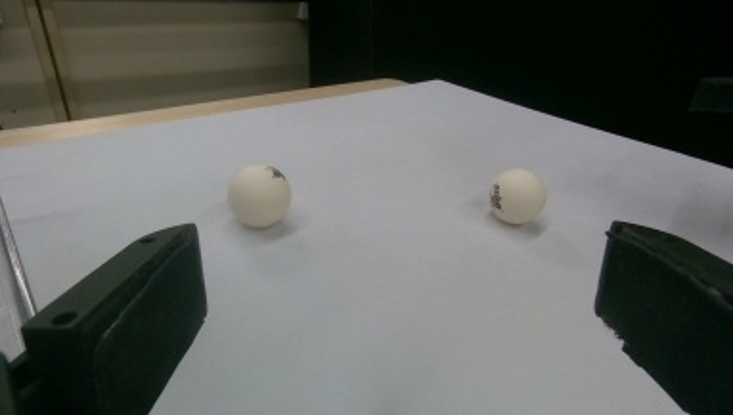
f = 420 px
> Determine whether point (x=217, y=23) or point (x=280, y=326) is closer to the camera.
Point (x=280, y=326)
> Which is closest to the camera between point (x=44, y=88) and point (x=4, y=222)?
Point (x=4, y=222)
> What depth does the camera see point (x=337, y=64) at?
Approx. 144.1 cm
